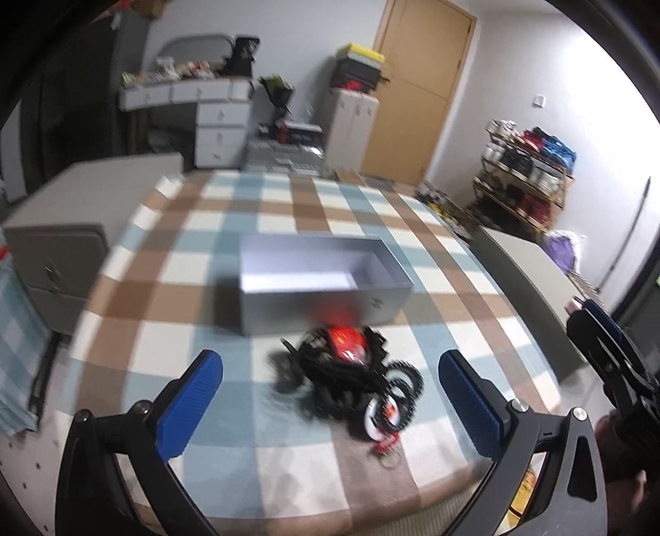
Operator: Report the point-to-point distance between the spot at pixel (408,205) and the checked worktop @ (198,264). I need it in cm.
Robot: roughly 55.2 cm
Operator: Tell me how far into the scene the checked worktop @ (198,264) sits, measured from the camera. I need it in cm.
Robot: roughly 30.2 cm
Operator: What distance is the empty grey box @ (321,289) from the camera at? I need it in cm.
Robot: roughly 22.5 cm
